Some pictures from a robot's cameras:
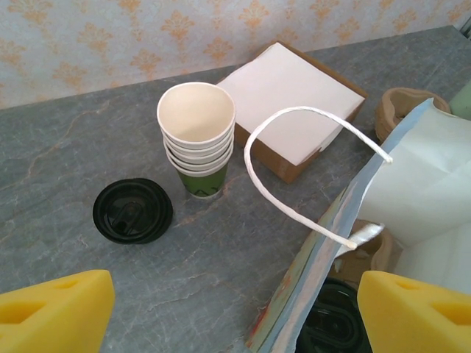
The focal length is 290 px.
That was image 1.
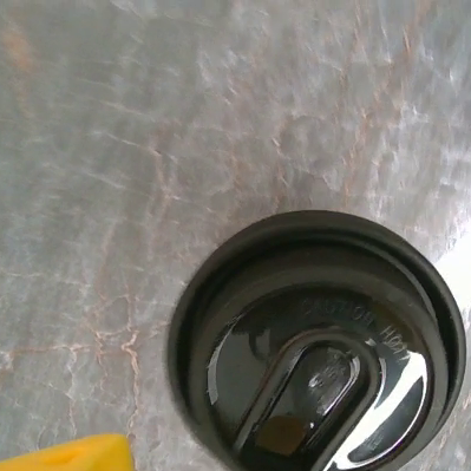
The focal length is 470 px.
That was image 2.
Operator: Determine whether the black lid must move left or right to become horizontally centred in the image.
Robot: Left
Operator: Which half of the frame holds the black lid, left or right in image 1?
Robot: Left
